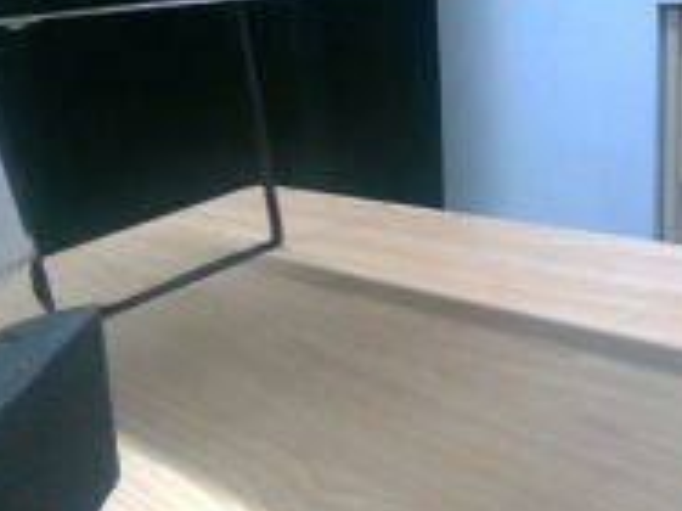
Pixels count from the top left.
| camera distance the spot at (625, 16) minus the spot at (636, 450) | 1.32 m |
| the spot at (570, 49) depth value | 1.85 m |
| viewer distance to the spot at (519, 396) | 0.48 m |
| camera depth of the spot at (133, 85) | 1.21 m |
